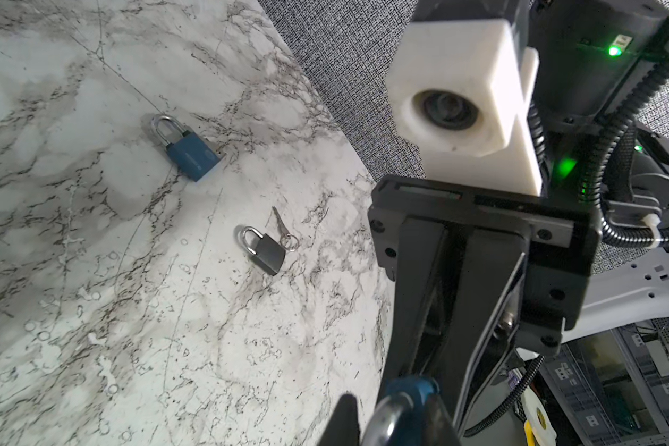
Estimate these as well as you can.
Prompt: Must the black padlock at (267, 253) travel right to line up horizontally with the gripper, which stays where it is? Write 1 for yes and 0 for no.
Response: 1

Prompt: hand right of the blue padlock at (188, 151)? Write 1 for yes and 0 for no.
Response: 1

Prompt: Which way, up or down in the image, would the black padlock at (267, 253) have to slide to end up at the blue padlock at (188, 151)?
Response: up

